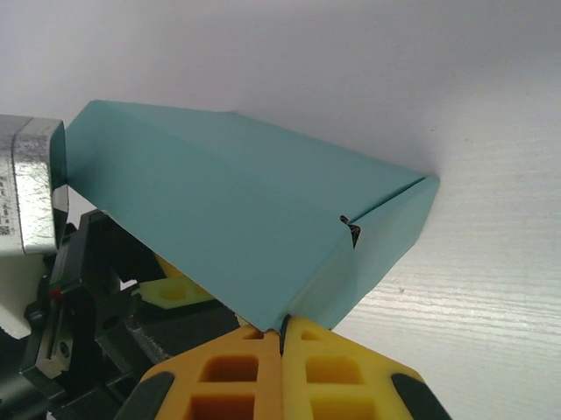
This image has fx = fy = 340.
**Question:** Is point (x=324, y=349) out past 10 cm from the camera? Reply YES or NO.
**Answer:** NO

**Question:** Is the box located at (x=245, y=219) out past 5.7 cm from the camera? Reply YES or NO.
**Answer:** YES

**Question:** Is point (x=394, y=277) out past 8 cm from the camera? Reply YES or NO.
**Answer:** YES

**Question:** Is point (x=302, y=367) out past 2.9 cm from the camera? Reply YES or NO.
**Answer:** YES

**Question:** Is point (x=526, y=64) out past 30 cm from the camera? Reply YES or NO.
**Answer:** NO

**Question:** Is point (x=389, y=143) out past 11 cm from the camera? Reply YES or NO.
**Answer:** YES

